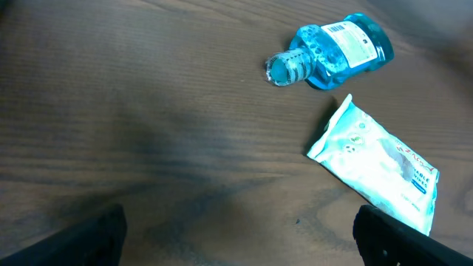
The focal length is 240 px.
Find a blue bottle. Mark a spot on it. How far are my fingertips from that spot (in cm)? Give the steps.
Where the fingertips would meet: at (235, 218), depth ≈ 9.5 cm
Blue bottle: at (333, 54), depth ≈ 24.3 cm
Ahead = object depth - fingertip depth = 24.3 - 9.5 = 14.8 cm
Right of the fingertips ≈ 9.9 cm
Down from the fingertips ≈ -11.5 cm
Total distance = sqrt(ahead^2 + right^2 + down^2) = sqrt(14.8^2 + 9.9^2 + (-11.5)^2) = 21.2 cm
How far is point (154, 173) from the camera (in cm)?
17.2
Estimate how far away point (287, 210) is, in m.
0.194
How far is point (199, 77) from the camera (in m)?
0.221
